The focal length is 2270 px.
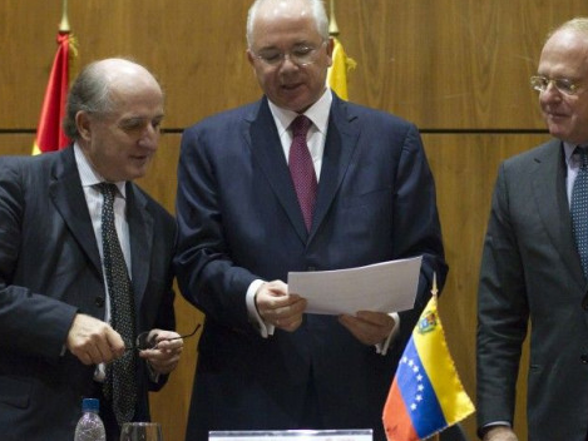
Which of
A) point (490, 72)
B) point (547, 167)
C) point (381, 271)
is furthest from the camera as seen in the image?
point (490, 72)

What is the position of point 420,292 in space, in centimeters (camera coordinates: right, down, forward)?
(31, 18, 556)

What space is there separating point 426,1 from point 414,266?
3145 millimetres

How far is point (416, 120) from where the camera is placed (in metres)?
7.86

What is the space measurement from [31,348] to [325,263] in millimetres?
775

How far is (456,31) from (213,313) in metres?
2.67

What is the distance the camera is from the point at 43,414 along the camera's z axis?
535 cm

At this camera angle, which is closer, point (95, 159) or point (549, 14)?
point (95, 159)

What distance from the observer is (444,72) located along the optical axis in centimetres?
791

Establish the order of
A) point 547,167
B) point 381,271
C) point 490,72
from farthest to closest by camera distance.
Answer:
point 490,72 → point 547,167 → point 381,271

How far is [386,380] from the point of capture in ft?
18.4

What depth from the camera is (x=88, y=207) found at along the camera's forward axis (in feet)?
19.1

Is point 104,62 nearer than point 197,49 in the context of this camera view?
Yes

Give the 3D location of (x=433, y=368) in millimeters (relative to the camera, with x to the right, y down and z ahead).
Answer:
(280, 299, 4572)

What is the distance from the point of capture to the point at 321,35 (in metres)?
5.90

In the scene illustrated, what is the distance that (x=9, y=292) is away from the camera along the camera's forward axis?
5345mm

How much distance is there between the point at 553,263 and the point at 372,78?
8.08 ft

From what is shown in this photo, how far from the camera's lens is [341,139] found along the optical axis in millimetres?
5895

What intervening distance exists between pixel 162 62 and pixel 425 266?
2.58 m

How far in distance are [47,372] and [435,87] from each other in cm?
283

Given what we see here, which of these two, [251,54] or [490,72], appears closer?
[251,54]

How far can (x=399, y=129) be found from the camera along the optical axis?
19.6ft

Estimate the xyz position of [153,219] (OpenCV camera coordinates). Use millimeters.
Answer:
(-370, -2, 6001)
